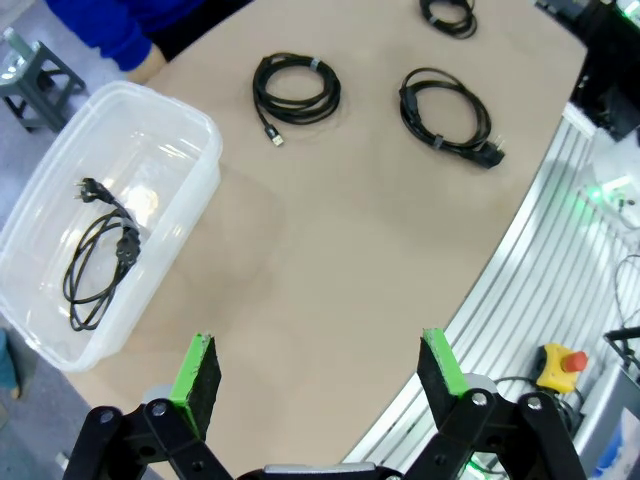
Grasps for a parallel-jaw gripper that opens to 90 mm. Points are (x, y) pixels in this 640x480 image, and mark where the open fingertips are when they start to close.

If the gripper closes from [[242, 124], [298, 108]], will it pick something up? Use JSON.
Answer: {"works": false, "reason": "finger_hits_object"}

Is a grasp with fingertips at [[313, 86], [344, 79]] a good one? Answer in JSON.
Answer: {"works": true}

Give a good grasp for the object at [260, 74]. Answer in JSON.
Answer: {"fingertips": [[311, 88], [344, 75]]}

